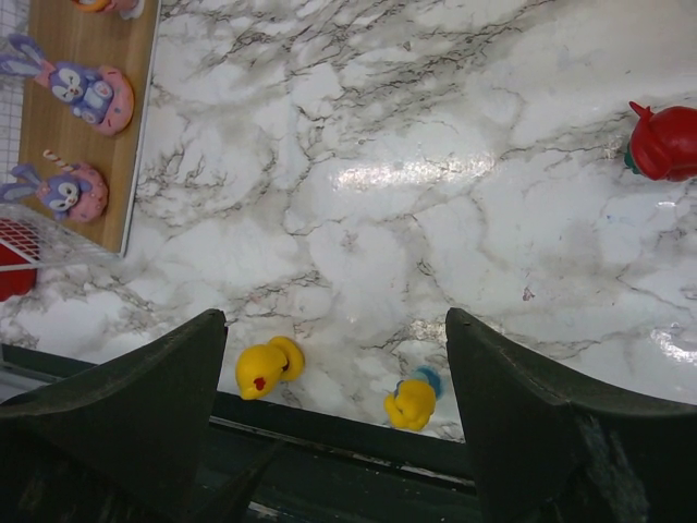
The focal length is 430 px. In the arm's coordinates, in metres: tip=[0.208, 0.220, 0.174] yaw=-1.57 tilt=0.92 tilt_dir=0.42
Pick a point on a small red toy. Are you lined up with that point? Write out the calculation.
Small red toy: at (661, 151)
Going straight down, the gripper lands at: (453, 278)
Error right in the picture ≈ 0.109 m
Error up in the picture ≈ 0.065 m
Picture right, in the arm's axes = (cos(yaw), sin(yaw)) = (cos(-1.57), sin(-1.57)) = (0.001, -1.000)
Picture up, in the arm's axes = (-sin(yaw), cos(yaw)) = (1.000, 0.001)
Move = error right × picture right + error up × picture up = 0.109 × (0.001, -1.000) + 0.065 × (1.000, 0.001) = (0.065, -0.109) m
New position = tip + move = (0.208, 0.220) + (0.065, -0.109) = (0.273, 0.111) m
Length of the move = √(0.065² + (-0.109)²) = 0.127 m
Lined up (within 0.02 m)? 0.127 ≥ 0.02, so no
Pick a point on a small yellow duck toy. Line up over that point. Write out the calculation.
Small yellow duck toy: at (274, 362)
Going straight down, the gripper lands at: (453, 278)
Error right in the picture ≈ -0.126 m
Error up in the picture ≈ -0.064 m
Picture right, in the arm's axes = (cos(yaw), sin(yaw)) = (cos(-1.57), sin(-1.57)) = (0.001, -1.000)
Picture up, in the arm's axes = (-sin(yaw), cos(yaw)) = (1.000, 0.001)
Move = error right × picture right + error up × picture up = -0.126 × (0.001, -1.000) + (-0.064) × (1.000, 0.001) = (-0.064, 0.126) m
New position = tip + move = (0.208, 0.220) + (-0.064, 0.126) = (0.144, 0.346) m
Length of the move = √((-0.064)² + 0.126²) = 0.141 m
Lined up before moving (within 0.02 m)? 0.141 ≥ 0.02, so no
